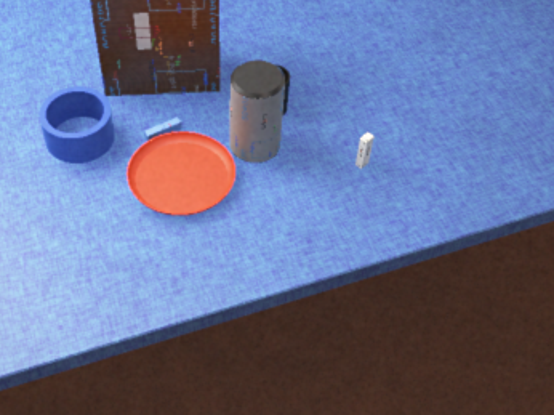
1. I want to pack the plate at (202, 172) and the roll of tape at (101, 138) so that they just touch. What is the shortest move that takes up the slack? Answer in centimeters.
4.0
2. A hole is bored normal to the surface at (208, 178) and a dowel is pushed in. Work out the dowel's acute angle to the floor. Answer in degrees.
90
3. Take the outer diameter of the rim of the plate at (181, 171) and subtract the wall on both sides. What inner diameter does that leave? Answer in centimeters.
13.5
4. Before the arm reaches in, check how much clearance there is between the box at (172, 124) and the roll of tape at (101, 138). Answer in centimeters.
4.0
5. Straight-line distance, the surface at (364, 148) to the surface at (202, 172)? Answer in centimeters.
20.6
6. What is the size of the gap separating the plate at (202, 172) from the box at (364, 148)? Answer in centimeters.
15.6
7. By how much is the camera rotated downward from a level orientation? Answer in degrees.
51
